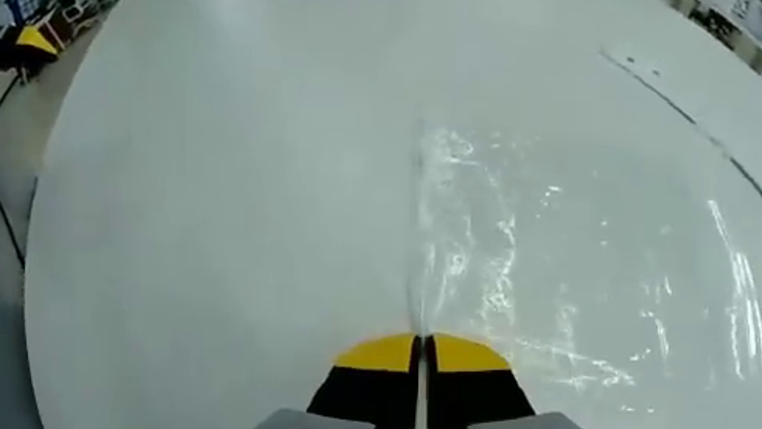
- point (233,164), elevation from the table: 0.000 meters
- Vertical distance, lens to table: 0.140 meters
